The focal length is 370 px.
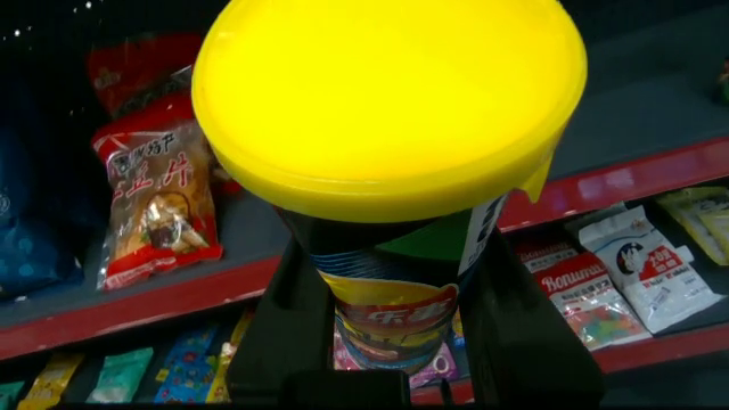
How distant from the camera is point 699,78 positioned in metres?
0.45

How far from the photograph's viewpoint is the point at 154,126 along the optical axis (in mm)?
524

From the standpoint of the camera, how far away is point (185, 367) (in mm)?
866

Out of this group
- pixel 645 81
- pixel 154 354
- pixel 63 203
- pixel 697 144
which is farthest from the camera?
pixel 154 354

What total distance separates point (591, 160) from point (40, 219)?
736 mm

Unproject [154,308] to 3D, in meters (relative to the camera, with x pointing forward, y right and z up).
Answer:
(0.466, -0.268, -0.120)

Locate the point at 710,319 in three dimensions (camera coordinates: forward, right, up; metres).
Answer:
(0.623, 0.579, -0.178)

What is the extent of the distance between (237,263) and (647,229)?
2.490 ft

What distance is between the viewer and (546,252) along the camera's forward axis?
0.78 meters

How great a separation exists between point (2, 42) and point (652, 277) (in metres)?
1.15

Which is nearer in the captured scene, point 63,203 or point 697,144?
point 697,144

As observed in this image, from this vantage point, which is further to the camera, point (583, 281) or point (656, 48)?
point (583, 281)

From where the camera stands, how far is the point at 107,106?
1.949 ft

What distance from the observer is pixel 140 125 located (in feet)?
1.74

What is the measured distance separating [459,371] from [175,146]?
23.45 inches

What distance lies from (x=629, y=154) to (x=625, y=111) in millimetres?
92

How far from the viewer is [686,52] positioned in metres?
0.49

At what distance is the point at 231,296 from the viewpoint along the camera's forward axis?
0.45 m

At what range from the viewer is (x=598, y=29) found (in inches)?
22.95

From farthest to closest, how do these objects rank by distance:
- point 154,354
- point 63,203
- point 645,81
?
point 154,354, point 63,203, point 645,81

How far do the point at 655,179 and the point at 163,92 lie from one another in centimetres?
64.7

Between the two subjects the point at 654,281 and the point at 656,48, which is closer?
the point at 656,48

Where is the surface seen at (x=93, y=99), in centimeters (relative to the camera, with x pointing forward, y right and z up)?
(63.0, -46.8, 19.6)
